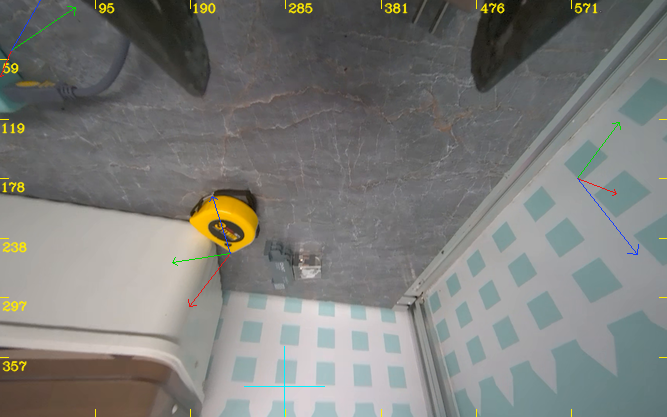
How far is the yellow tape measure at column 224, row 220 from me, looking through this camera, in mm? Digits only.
251
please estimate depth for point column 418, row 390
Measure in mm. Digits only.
400
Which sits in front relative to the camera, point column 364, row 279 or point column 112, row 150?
point column 112, row 150
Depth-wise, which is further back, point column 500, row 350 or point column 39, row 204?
point column 500, row 350
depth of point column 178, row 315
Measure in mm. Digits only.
215
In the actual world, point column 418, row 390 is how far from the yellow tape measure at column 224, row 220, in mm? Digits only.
389
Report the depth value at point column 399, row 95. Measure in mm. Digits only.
204
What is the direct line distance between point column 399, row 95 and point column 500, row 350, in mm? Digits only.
324
